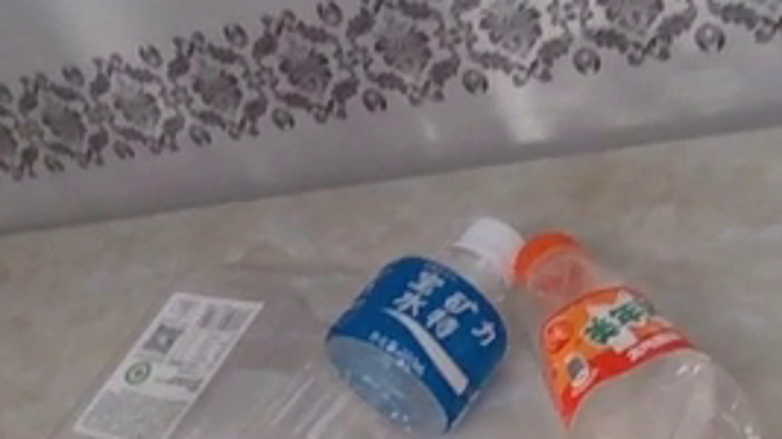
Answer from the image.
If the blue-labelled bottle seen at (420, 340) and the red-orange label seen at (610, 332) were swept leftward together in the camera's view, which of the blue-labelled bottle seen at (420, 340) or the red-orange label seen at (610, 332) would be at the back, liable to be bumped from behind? the red-orange label
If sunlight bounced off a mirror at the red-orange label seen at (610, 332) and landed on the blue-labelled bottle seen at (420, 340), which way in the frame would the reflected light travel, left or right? left
